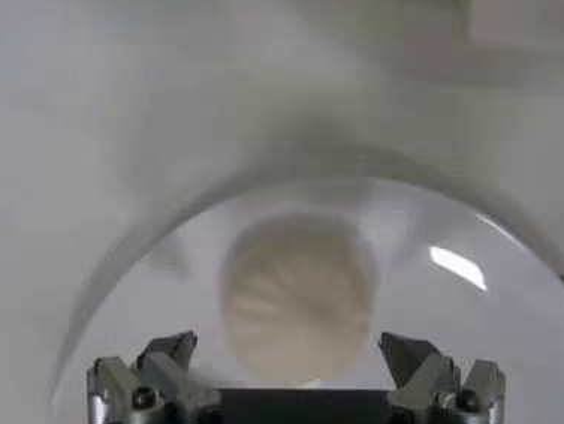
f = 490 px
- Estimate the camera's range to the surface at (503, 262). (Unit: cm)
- 27.8 cm
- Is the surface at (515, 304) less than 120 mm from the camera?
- no
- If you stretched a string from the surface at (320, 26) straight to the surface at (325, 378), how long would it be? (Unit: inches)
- 8.1 in
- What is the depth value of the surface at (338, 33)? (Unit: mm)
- 300 mm
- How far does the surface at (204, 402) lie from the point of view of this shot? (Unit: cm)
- 14.8 cm
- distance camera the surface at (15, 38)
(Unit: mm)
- 281 mm
